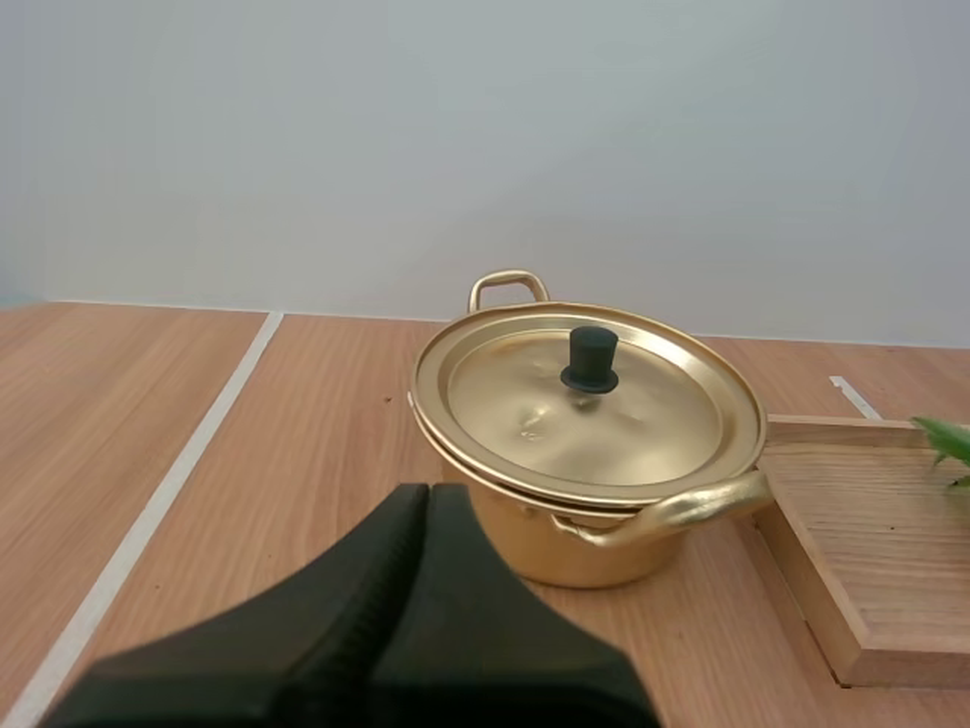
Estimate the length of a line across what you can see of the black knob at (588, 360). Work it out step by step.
Real size ≈ 3.3 cm
Edges: (588, 325), (588, 395)
Size in pixels = 395 − 325 = 70 px
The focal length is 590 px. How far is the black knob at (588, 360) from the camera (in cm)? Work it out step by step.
Distance from the camera = focal length × real size / size in pixels = 590 × 3.3 / 70 = 27.8 cm
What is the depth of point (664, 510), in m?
0.204
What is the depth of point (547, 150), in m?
0.425
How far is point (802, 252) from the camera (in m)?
0.470
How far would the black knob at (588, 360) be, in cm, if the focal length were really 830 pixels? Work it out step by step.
Distance from the camera = focal length × real size / size in pixels = 830 × 3.3 / 70 = 39.1 cm
